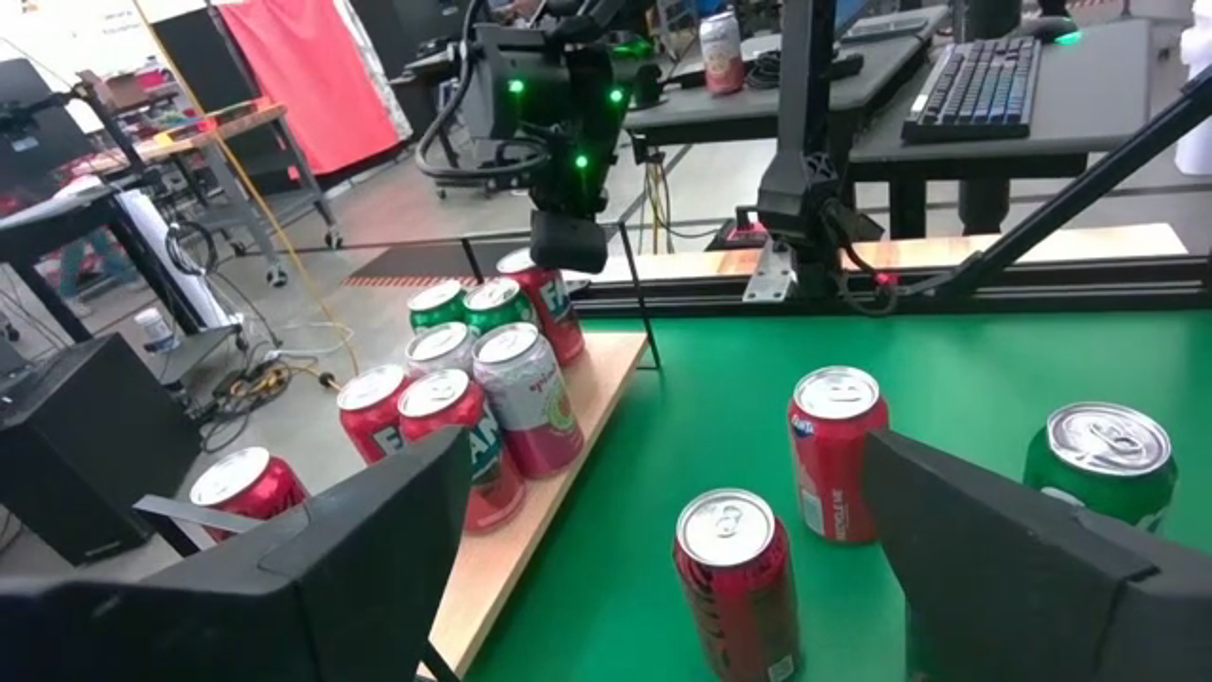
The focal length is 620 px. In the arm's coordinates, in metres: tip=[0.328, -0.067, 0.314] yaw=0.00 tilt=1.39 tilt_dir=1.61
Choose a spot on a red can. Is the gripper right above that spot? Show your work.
Red can: at (839, 408)
Going straight down, the gripper lands: below the picture
Gap right in the picture ≈ 0.100 m
Gap up in the picture ≈ 0.236 m
Picture right, in the arm's axes = (cos(yaw), sin(yaw)) = (cos(0.00), sin(0.00)) = (1.000, 0.000)
Picture up, in the arm's axes = (-sin(yaw), cos(yaw)) = (0.000, 1.000)
Move = gap right × picture right + gap up × picture up = 0.100 × (1.000, 0.000) + 0.236 × (0.000, 1.000) = (0.100, 0.236) m
Target = tip + move = (0.328, -0.067) + (0.100, 0.236) = (0.428, 0.169) m
Length of the move = √(0.100² + 0.236²) = 0.256 m
Lined up (within 0.02 m)? 0.256 ≥ 0.02, so no
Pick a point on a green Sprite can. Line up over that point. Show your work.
Green Sprite can: at (1101, 463)
Going straight down, the gripper lands: below the picture
Gap right in the picture ≈ 0.205 m
Gap up in the picture ≈ 0.152 m
Picture right, in the arm's axes = (cos(yaw), sin(yaw)) = (cos(0.00), sin(0.00)) = (1.000, 0.000)
Picture up, in the arm's axes = (-sin(yaw), cos(yaw)) = (0.000, 1.000)
Move = gap right × picture right + gap up × picture up = 0.205 × (1.000, 0.000) + 0.152 × (0.000, 1.000) = (0.205, 0.152) m
Target = tip + move = (0.328, -0.067) + (0.205, 0.152) = (0.533, 0.085) m
Length of the move = √(0.205² + 0.152²) = 0.255 m
Lined up before the move (within 0.02 m)? 0.255 ≥ 0.02, so no
